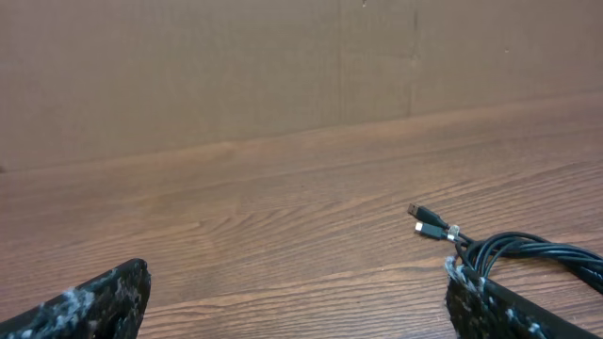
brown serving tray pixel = Not in the image
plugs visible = True
